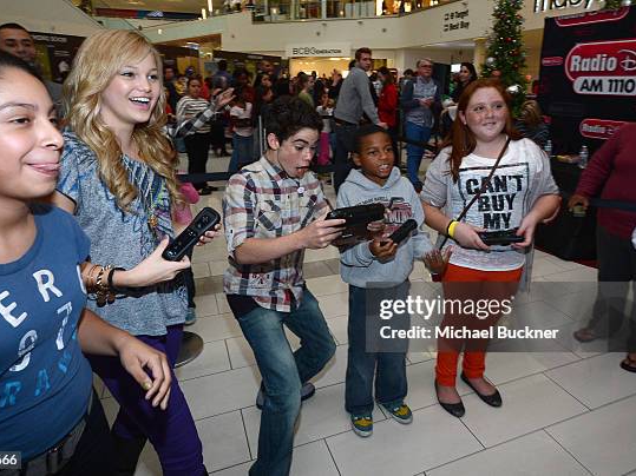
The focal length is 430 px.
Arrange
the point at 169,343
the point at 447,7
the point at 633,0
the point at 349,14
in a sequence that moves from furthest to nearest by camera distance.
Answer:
1. the point at 349,14
2. the point at 447,7
3. the point at 633,0
4. the point at 169,343

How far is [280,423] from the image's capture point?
154 centimetres

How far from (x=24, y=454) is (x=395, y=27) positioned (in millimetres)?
19245

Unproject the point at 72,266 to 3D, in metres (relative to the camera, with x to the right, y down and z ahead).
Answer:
(-0.58, 0.07, 0.98)

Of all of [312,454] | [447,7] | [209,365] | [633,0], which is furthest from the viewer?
[447,7]

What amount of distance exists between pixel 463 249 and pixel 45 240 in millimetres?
1701

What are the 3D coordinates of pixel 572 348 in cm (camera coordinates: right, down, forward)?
(165, 71, 283)

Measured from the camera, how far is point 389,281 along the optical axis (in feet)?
6.00

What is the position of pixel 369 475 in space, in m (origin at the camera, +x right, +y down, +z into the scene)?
(0.23, 1.04, 1.88)

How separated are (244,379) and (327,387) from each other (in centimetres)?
49

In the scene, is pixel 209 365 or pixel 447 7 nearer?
pixel 209 365

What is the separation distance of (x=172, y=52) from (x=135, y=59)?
11949mm

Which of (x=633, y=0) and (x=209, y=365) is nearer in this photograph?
(x=209, y=365)

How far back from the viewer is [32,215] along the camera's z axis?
0.97 meters

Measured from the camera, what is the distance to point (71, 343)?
101 centimetres

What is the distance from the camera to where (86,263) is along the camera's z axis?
1159 mm

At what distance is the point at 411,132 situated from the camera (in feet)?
22.4

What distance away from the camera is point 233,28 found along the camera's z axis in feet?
63.4

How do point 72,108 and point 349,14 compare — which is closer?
point 72,108

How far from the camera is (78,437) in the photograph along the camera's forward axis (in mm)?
1008

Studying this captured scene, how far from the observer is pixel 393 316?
187 centimetres

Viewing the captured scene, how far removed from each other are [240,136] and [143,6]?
25.0m

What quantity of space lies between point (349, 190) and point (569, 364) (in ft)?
6.23
